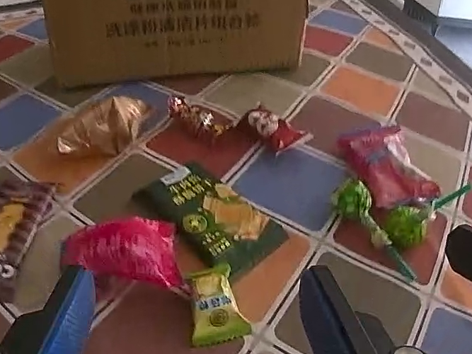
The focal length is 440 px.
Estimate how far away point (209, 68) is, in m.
0.391
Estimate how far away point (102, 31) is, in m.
0.350
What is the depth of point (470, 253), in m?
0.127
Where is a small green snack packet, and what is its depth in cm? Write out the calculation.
Position in the image: (219, 322)
Edge pixels: (202, 270), (223, 342)
Span in pixels = √((223 − 202)² + (342 − 270)²) = 75 px
Physical span ≈ 3.8 cm
Depth = focal length × physical span / span in pixels = 440 × 3.8 / 75 = 22.3 cm
